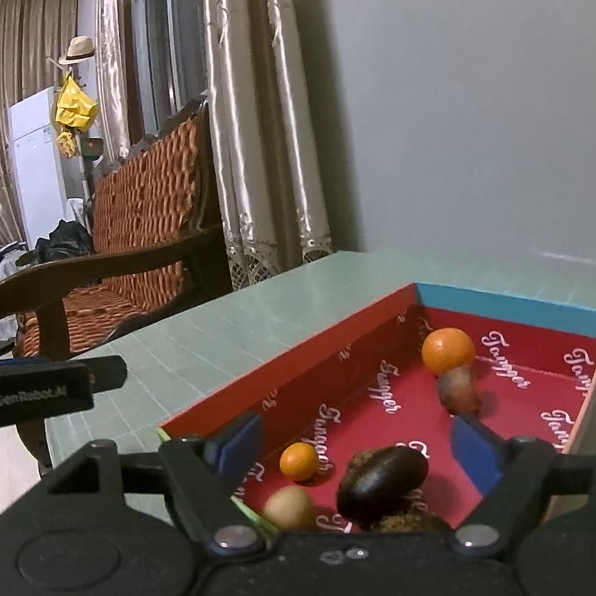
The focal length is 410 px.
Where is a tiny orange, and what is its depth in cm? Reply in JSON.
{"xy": [299, 461], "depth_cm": 21.1}
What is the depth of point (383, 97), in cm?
61.4
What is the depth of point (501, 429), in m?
0.237
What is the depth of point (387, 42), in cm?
56.3
